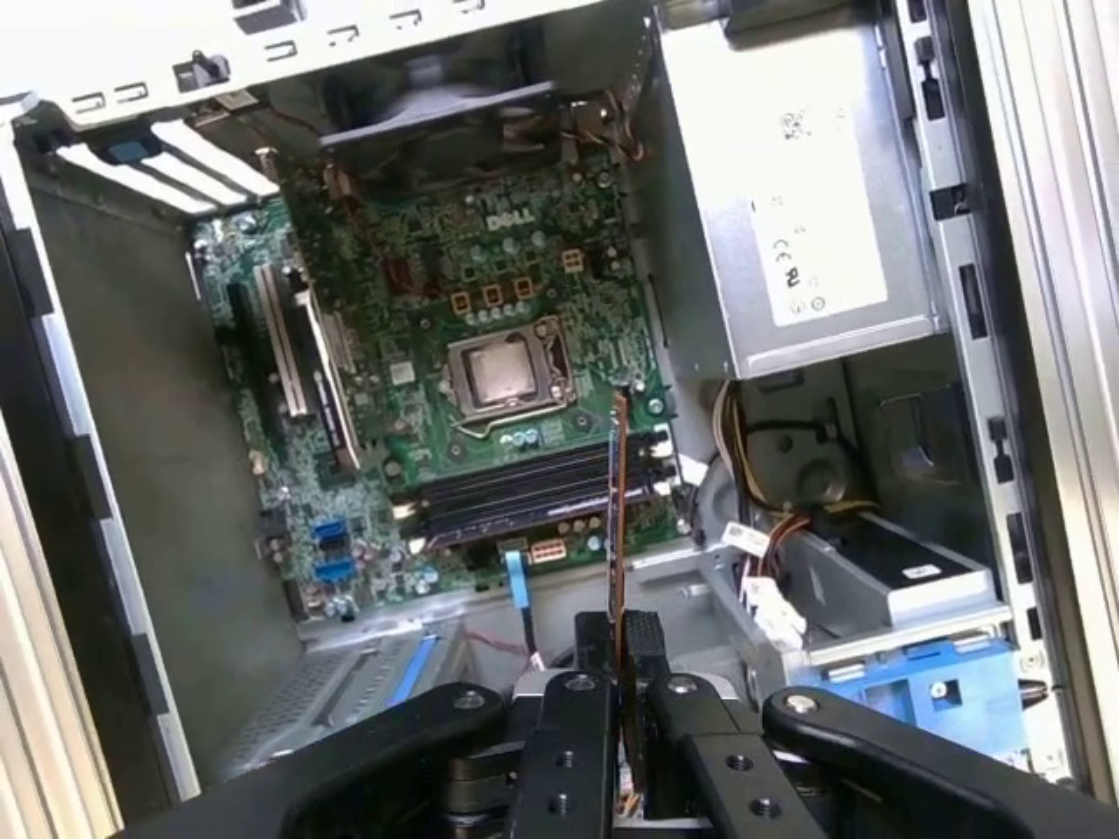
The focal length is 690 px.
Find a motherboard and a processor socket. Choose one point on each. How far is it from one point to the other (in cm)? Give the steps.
Motherboard: pixel (429, 350), depth ~ 39.8 cm
Processor socket: pixel (511, 371), depth ~ 39.3 cm
Gap in the image plane ~ 4.9 cm
Depth gap = 39.8 - 39.3 = 0.5 cm
Total distance = sqrt(gap in the image plane**2 + depth gap**2) = sqrt(4.9**2 + 0.5**2) = 4.9 cm
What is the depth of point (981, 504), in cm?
25.7
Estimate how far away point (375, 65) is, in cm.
24.3
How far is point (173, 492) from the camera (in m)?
0.32
